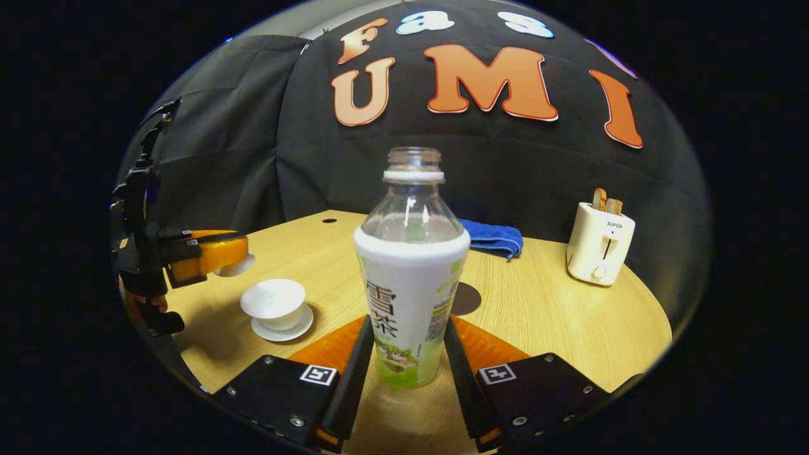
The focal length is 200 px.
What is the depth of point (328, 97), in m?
0.598
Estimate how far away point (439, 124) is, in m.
0.477
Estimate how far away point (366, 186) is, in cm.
68.0
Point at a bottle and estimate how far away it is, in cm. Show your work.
Pixel: (411, 236)
Opposite edges: (362, 275), (466, 257)
Span in pixels = √((466 - 362)² + (275 - 257)²) = 106 px
Real span ≈ 4.7 cm
Depth = focal length × real span / span in pixels = 200 × 4.7 / 106 = 8.9 cm
